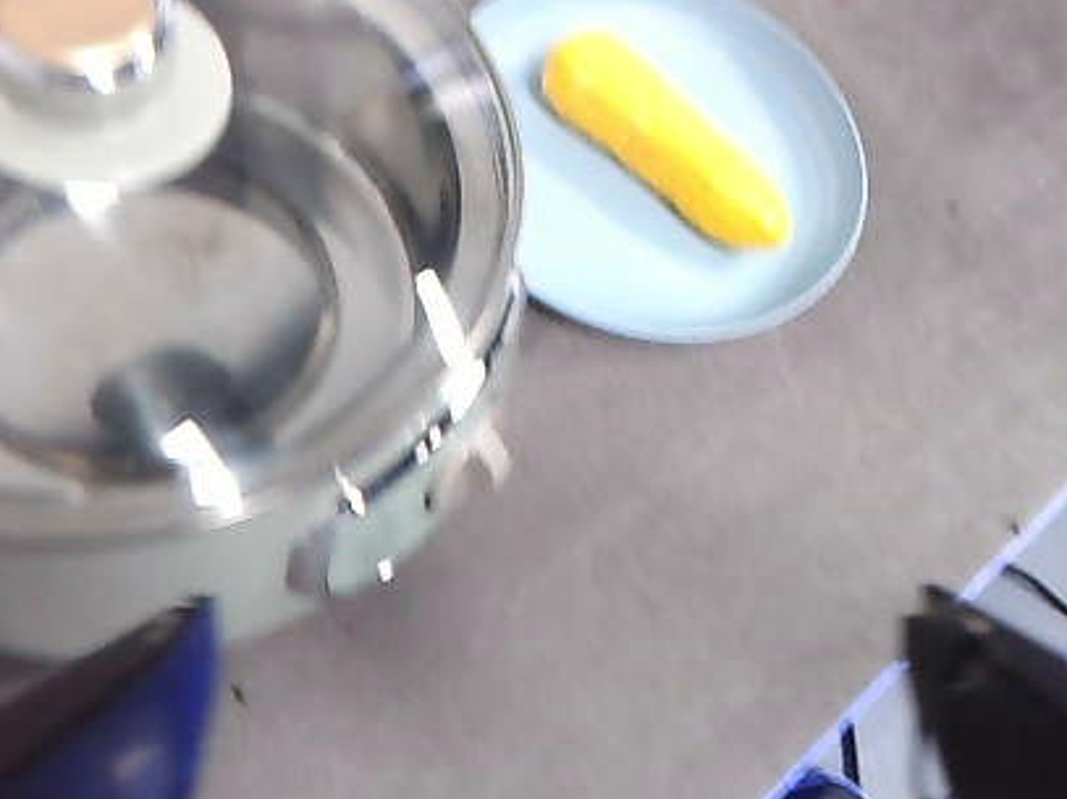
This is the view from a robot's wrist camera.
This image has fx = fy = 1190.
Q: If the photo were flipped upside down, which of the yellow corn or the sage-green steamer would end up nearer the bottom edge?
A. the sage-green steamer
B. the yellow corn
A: B
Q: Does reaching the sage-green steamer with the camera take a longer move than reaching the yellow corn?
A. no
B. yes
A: A
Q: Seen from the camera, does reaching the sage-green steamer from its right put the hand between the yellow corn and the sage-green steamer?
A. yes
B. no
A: A
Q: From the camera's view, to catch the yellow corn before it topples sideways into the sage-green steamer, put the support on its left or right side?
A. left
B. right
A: A
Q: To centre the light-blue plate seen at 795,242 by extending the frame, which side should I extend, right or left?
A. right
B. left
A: A
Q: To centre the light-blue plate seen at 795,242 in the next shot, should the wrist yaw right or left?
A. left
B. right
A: B
